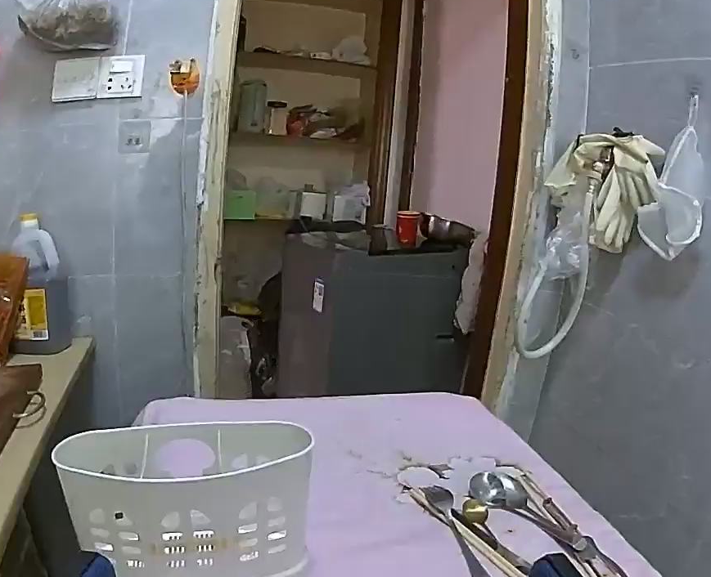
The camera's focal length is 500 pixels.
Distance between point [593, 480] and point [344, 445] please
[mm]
737 mm.

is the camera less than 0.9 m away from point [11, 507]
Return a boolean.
True

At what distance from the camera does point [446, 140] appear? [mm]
1860 mm.

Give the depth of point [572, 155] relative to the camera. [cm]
101.6 cm.

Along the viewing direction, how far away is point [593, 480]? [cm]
100.5 cm.

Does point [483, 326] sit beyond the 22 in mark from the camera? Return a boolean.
True

